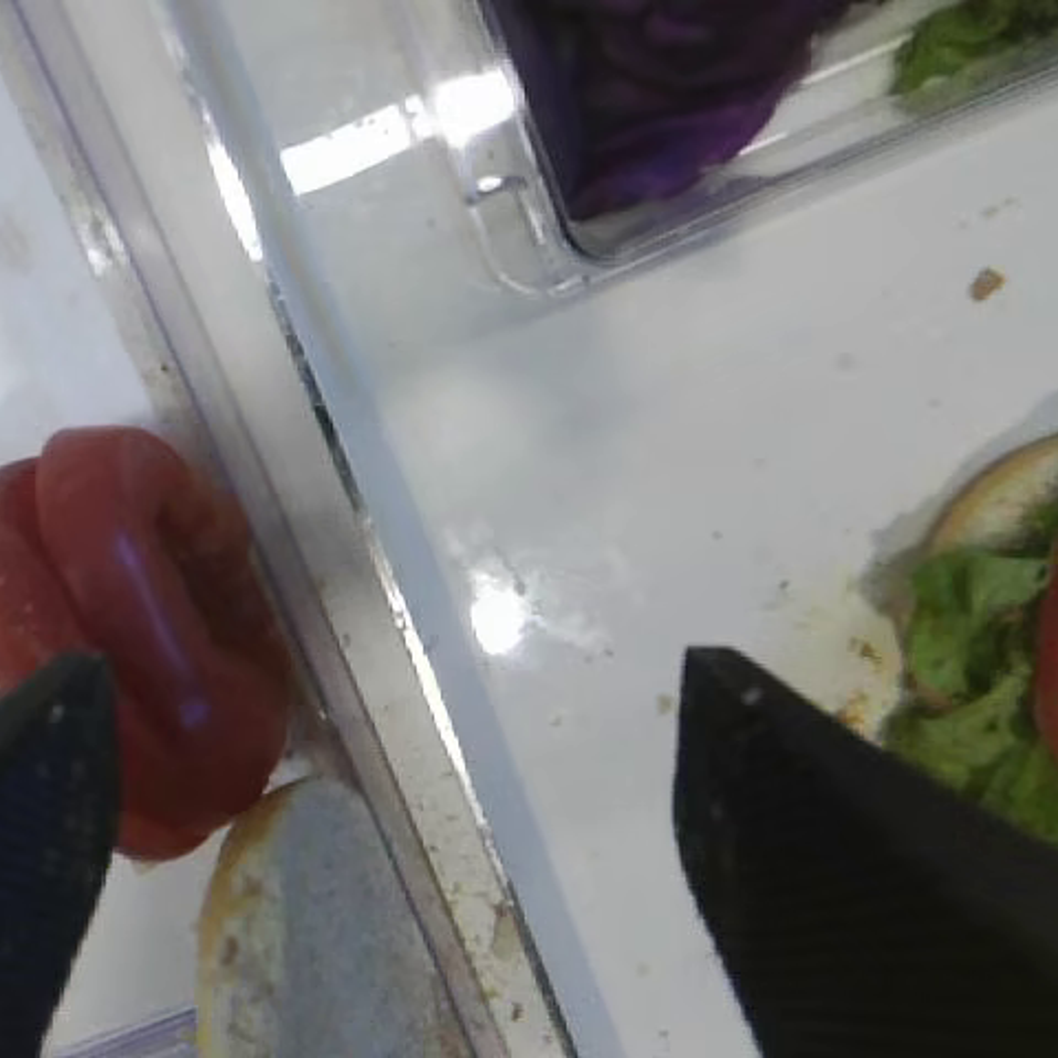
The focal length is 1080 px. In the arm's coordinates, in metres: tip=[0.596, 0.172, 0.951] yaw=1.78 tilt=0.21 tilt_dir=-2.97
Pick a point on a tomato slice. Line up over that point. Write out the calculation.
Tomato slice: at (1052, 684)
Where the gripper would land: (385, 519)
Gap right in the image: about 0.129 m
Gap up in the image: about -0.027 m
Image right, in the arm's axes = (cos(yaw), sin(yaw)) = (cos(1.78), sin(1.78)) = (-0.208, 0.978)
Image up, in the arm's axes = (-sin(yaw), cos(yaw)) = (-0.978, -0.208)
Move = gap right * image right + gap up * image up = 0.129 * (-0.208, 0.978) + (-0.027) * (-0.978, -0.208) = (0.000, 0.132) m
Goal = tip + move = (0.596, 0.172) + (0.000, 0.132) = (0.596, 0.304) m
Distance to move = sqrt(0.000^2 + 0.132^2) = 0.132 m
Lined up before the move (within 0.02 m)? 0.132 >= 0.02, so no
